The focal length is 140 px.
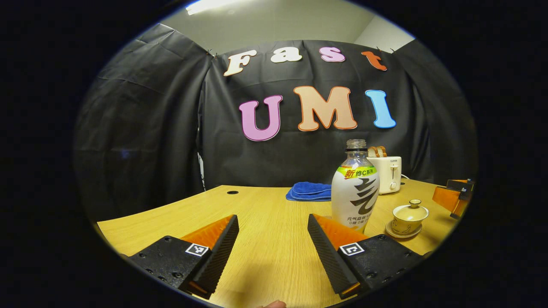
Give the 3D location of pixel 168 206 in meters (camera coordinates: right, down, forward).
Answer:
(-0.371, 0.201, 0.341)

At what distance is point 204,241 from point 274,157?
713 mm

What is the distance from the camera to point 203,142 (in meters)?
0.754

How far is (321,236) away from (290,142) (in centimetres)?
69.6

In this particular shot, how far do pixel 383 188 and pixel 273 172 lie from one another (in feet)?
1.911

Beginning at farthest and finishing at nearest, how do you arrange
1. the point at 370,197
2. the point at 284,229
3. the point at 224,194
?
the point at 224,194, the point at 284,229, the point at 370,197

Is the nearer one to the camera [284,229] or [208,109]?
[284,229]

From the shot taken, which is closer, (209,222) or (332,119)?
(209,222)

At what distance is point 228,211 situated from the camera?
1.244 feet

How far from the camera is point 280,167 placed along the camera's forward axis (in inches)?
30.67

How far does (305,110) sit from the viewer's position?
74.3 cm

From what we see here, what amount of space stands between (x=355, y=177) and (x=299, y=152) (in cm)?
61.8

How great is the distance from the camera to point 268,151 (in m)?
0.795

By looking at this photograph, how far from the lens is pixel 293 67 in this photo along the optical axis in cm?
78.9

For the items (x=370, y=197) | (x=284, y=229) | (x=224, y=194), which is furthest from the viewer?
(x=224, y=194)

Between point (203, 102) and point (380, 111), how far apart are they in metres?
1.147

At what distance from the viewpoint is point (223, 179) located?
0.788 m

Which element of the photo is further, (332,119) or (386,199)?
(332,119)

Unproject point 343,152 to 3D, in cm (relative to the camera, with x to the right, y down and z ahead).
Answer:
(39.7, -2.2, 71.0)

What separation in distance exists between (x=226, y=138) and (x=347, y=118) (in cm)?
74.6

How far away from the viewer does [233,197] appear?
1.730 ft

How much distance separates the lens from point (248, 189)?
67.0 cm

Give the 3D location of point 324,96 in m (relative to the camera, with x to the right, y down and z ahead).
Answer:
(0.317, -0.424, 0.738)
